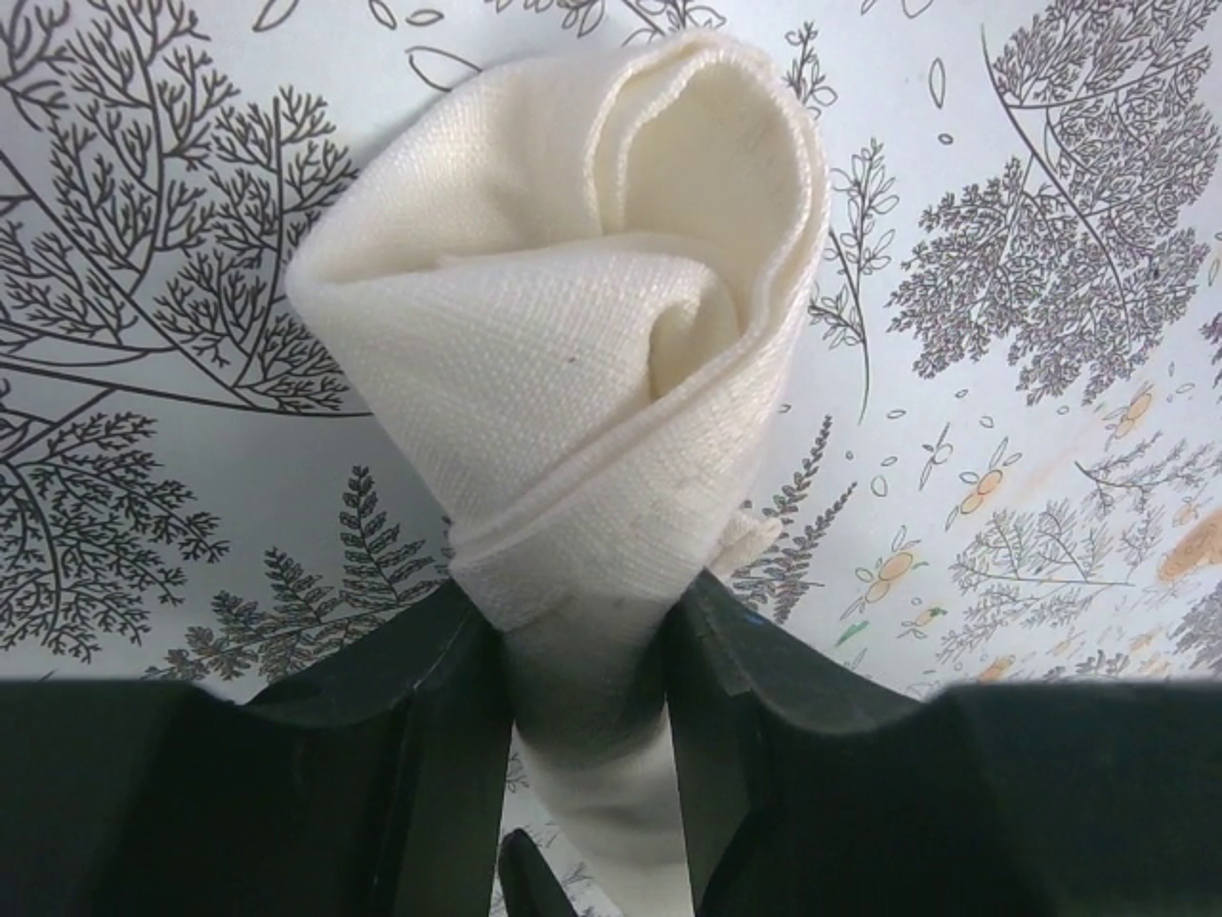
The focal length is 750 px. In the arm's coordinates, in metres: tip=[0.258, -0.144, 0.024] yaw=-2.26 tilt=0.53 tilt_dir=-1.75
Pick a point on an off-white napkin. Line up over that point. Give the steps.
Off-white napkin: pixel (558, 285)
Going straight down, the gripper lands at: (589, 556)
Offset right in the image ≈ -0.013 m
Offset up in the image ≈ 0.067 m
Image right, in the arm's axes = (cos(yaw), sin(yaw)) = (cos(-2.26), sin(-2.26)) = (-0.636, -0.772)
Image up, in the arm's axes = (-sin(yaw), cos(yaw)) = (0.772, -0.636)
Move = offset right × image right + offset up × image up = -0.013 × (-0.636, -0.772) + 0.067 × (0.772, -0.636) = (0.060, -0.033) m
Target = tip + move = (0.258, -0.144) + (0.060, -0.033) = (0.318, -0.177) m
Distance to move = √(0.060² + (-0.033)²) = 0.068 m
Lined up before the move (within 0.02 m)? 0.068 ≥ 0.02, so no
